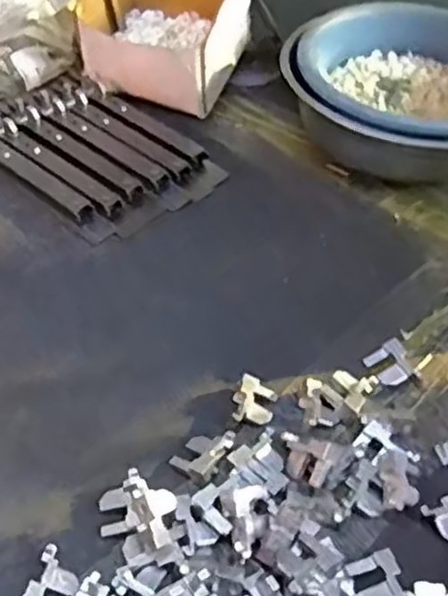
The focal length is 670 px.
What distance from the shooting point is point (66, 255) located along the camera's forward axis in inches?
20.39

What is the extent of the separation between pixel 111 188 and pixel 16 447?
0.253 m

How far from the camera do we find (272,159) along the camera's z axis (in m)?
0.649

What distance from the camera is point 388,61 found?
70.4cm

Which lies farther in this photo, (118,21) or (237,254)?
(118,21)

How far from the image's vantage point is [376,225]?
0.582 meters

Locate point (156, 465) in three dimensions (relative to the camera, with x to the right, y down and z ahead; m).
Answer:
(-0.041, 0.101, 0.394)

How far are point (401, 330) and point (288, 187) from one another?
180 mm

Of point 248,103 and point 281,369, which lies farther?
point 248,103

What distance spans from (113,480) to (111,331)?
0.404 ft

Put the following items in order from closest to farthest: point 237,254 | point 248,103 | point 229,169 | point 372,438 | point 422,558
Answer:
point 422,558
point 372,438
point 237,254
point 229,169
point 248,103

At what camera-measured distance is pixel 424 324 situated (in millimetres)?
506

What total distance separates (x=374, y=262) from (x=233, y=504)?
266mm

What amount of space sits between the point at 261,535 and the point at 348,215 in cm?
31.8

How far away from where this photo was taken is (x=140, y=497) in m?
0.343

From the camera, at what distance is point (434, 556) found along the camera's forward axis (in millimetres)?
369

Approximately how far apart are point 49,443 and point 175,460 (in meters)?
0.077

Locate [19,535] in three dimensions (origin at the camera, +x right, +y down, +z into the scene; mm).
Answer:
(-111, 129, 347)

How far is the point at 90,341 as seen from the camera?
46.3 cm

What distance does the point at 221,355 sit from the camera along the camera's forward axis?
463mm

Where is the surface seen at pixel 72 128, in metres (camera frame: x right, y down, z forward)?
(-0.136, -0.147, 0.622)

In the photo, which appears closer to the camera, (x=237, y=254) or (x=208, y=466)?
(x=208, y=466)

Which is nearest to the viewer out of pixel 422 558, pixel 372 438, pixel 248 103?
pixel 422 558
